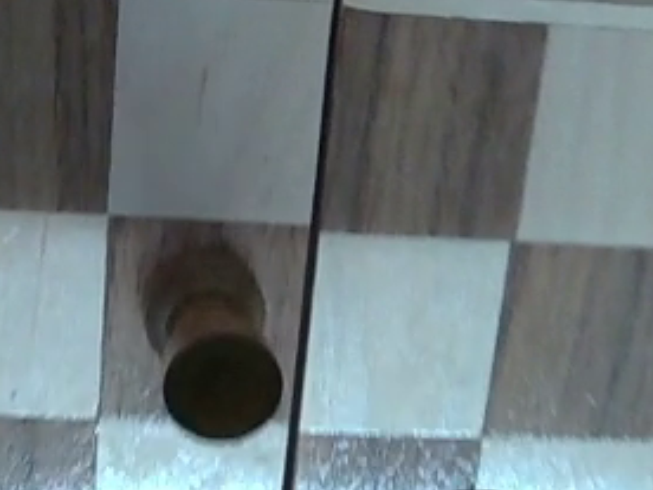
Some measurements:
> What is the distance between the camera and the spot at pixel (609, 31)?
About 0.135m.
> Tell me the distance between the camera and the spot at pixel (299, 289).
About 0.134m.
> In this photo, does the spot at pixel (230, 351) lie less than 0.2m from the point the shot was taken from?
Yes.
